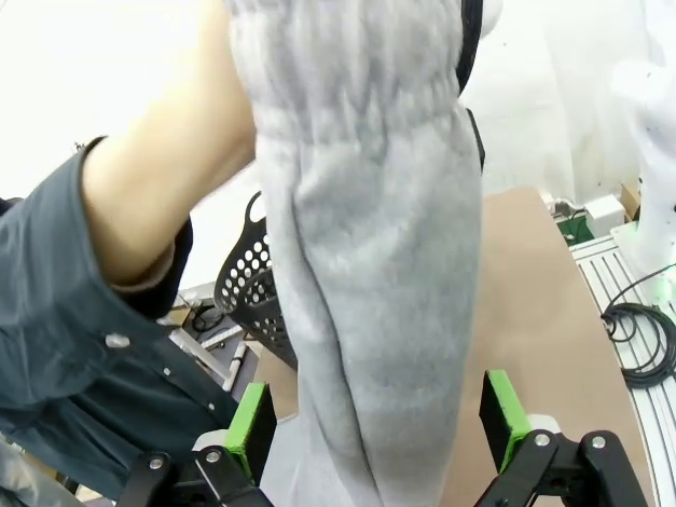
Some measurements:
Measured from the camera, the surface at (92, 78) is 1.564 metres away.
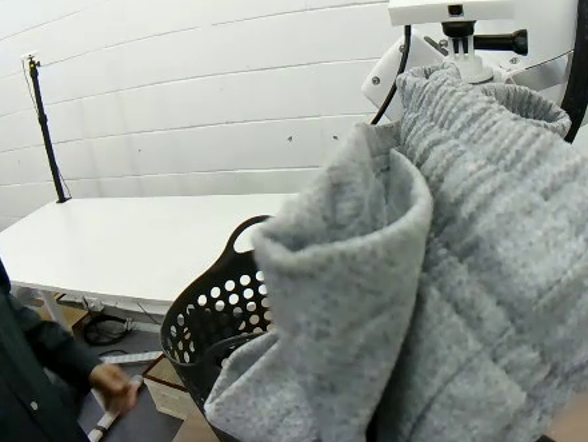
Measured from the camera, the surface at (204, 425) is 0.612 metres away.
